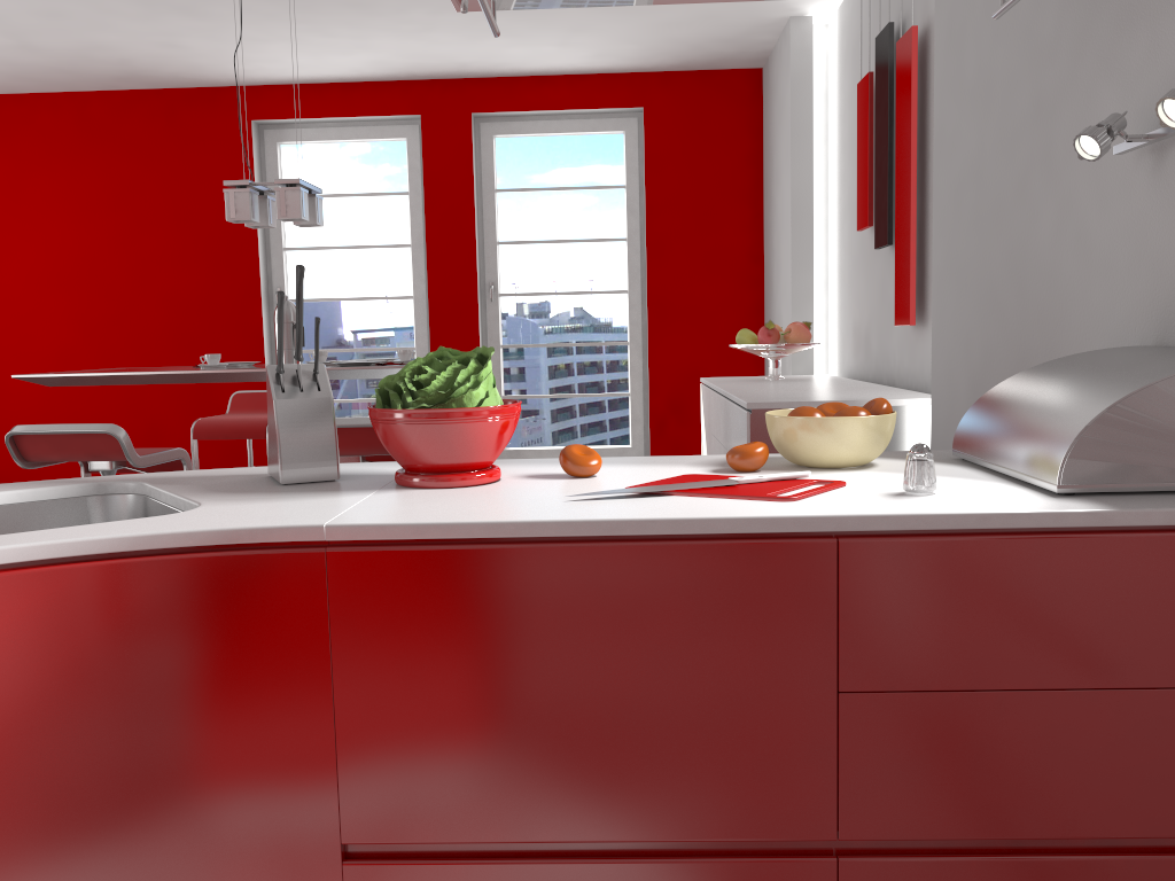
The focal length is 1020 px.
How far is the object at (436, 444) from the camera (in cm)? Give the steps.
Endpoints: (369, 418), (520, 413)
Real span ≈ 22.7 cm
Apparent span = √((520 - 369)² + (418 - 413)²) = 151 px
Depth = focal length · real span / apparent span = 1020 · 22.7 / 151 = 153.3 cm
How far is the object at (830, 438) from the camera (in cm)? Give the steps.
Endpoints: (766, 427), (894, 430)
Real span ≈ 20.2 cm
Apparent span = √((894 - 766)² + (430 - 427)²) = 128 px
Depth = focal length · real span / apparent span = 1020 · 20.2 / 128 = 161.0 cm
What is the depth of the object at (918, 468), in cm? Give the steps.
Endpoints: (920, 443), (919, 494)
Real span ≈ 6.6 cm
Apparent span = √((920 - 919)² + (494 - 443)²) = 51 px
Depth = focal length · real span / apparent span = 1020 · 6.6 / 51 = 132.0 cm
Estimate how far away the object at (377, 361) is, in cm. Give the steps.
Endpoints: (345, 362), (400, 361)
Real span ≈ 24.1 cm
Apparent span = √((400 - 345)² + (362 - 361)²) = 55 px
Depth = focal length · real span / apparent span = 1020 · 24.1 / 55 = 446.9 cm
